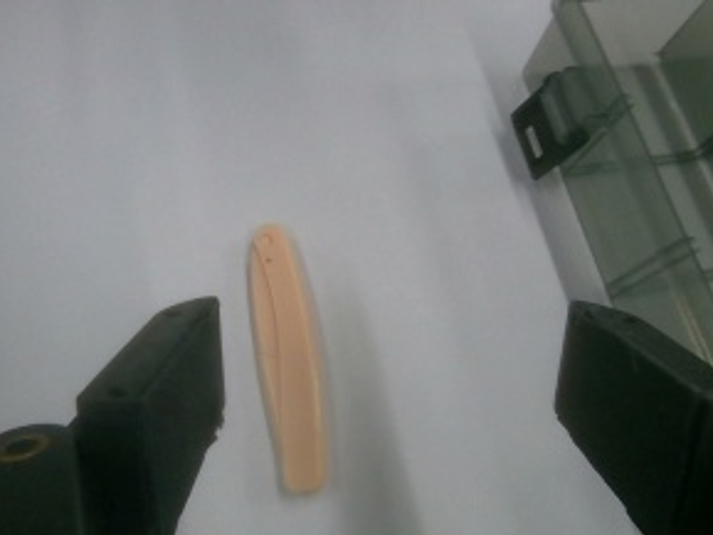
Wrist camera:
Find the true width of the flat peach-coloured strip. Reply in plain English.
The real-world width of the flat peach-coloured strip is close to 0.018 m.
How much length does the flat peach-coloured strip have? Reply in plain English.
The physical length of the flat peach-coloured strip comes to roughly 0.082 m.
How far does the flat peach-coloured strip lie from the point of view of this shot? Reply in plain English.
The flat peach-coloured strip has a depth from the camera of 0.157 m.
